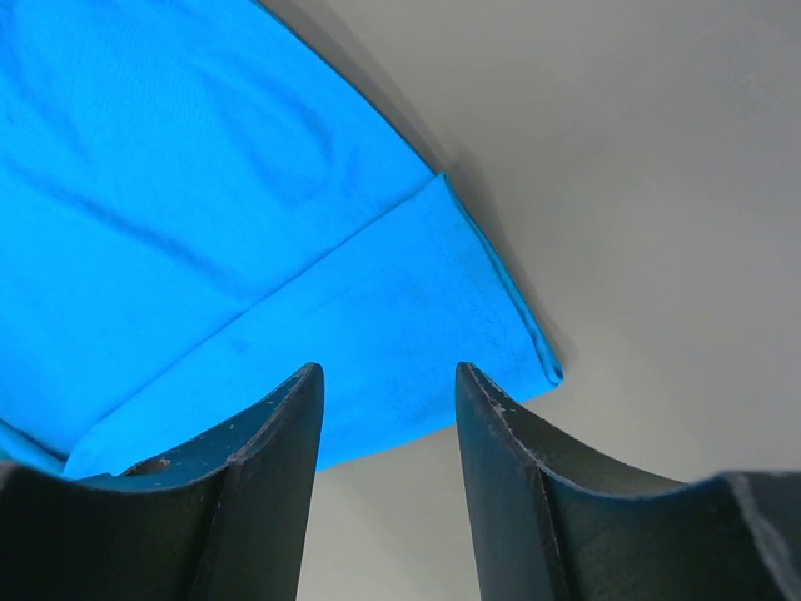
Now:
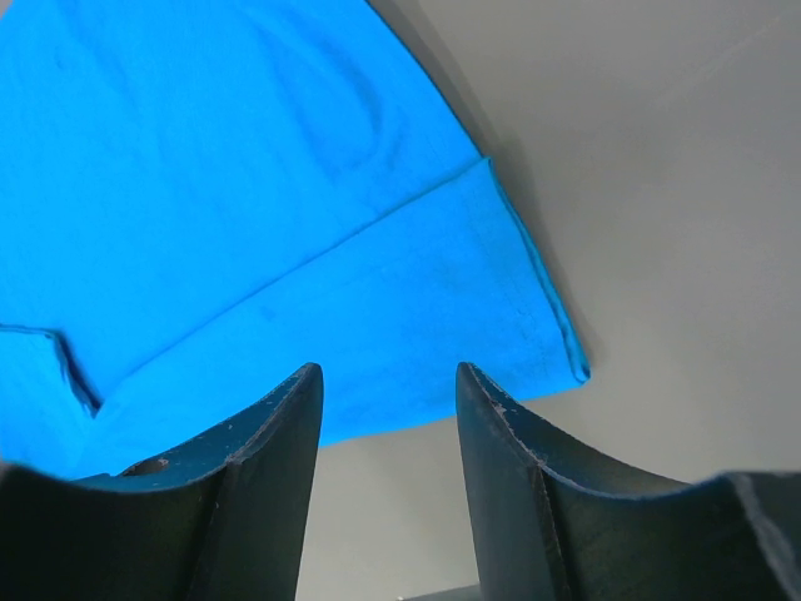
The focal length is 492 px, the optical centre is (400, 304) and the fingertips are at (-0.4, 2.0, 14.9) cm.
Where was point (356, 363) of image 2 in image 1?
[333, 387]
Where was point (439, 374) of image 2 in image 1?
[417, 391]
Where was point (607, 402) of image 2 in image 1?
[582, 402]
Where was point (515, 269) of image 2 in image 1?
[479, 279]
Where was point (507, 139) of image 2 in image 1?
[458, 154]
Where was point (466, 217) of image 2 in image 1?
[427, 232]
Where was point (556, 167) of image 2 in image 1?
[507, 178]
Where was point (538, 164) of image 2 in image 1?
[490, 176]
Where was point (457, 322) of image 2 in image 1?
[429, 337]
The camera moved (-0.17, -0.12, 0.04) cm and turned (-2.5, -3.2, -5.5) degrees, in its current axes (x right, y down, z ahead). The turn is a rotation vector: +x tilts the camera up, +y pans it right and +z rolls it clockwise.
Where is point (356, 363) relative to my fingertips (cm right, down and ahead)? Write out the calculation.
In image 1: (333, 387)
Lens distortion: small
Without the rotation = (333, 387) rotated by (2.5, 3.2, 5.5) degrees = (355, 359)
Disparity in y = 359 - 363 = -4 px, too small to triangulate
Depth ≈ 27.9 cm
Right of the camera = (x - centre x) * depth / focal length = (356 - 400) * 27.9 / 492 = -2.5 cm
Down from the camera = (y - centre y) * depth / focal length = (363 - 304) * 27.9 / 492 = 3.3 cm
From the fingertips = (right, down, depth) - fingertips = (-2.5, 3.3, 27.9) - (-0.4, 2.0, 14.9) = (-2.1, 1.3, 13.0) cm
Between the fingers? no
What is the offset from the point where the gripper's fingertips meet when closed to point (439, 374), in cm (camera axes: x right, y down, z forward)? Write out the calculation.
In image 1: (417, 391)
Lens distortion: small
Without the rotation = (417, 391) rotated by (2.5, 3.2, 5.5) degrees = (437, 372)
Disparity in x = 437 - 439 = -2 px, too small to triangulate
Depth ≈ 25.7 cm
Right of the camera = (x - centre x) * depth / focal length = (439 - 400) * 25.7 / 492 = 2.0 cm
Down from the camera = (y - centre y) * depth / focal length = (374 - 304) * 25.7 / 492 = 3.7 cm
From the fingertips = (right, down, depth) - fingertips = (2.0, 3.7, 25.7) - (-0.4, 2.0, 14.9) = (2.4, 1.7, 10.8) cm
Between the fingers? no
